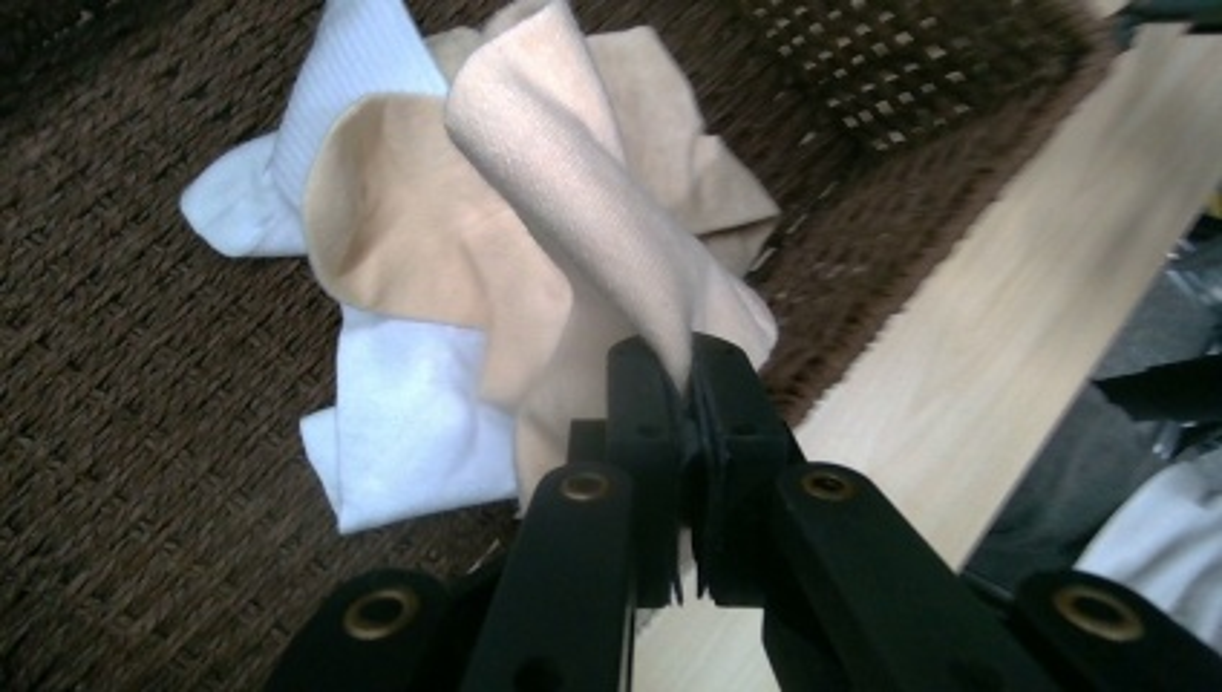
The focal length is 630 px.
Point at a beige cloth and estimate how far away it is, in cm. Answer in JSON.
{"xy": [404, 272], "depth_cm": 22.4}
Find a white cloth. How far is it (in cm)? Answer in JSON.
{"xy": [1157, 549], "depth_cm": 38.5}
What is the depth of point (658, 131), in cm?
24.4
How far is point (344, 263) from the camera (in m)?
0.208
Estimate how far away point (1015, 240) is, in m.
0.328
